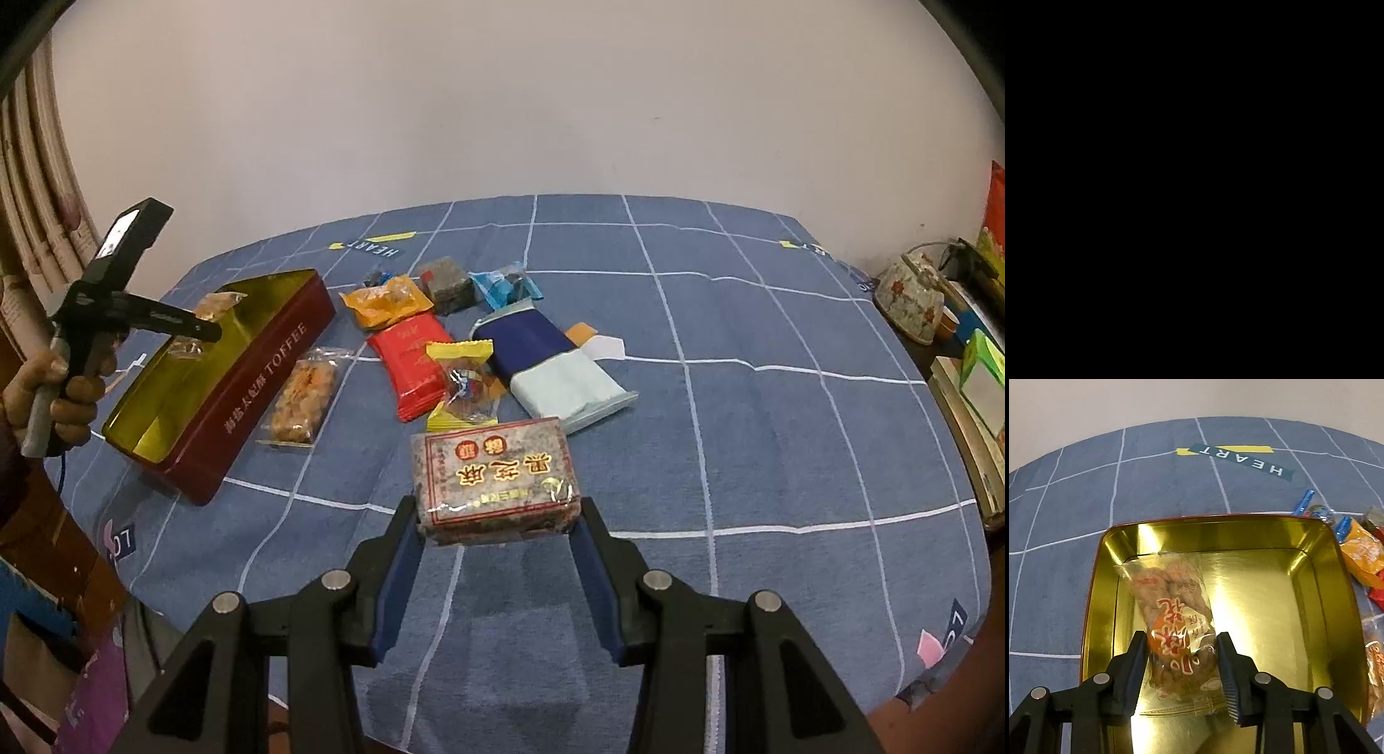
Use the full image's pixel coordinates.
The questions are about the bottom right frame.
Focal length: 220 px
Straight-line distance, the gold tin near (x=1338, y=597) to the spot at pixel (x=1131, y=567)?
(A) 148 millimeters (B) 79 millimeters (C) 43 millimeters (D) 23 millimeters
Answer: A
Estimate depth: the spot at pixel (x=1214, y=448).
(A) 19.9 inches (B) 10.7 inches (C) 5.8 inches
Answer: B
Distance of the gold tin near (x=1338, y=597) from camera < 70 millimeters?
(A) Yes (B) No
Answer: B
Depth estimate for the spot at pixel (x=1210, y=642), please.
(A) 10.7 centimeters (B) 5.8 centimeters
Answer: A
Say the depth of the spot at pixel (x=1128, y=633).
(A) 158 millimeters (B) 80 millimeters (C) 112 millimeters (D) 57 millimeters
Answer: A
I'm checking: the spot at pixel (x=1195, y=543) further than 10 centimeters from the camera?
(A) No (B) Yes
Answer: B
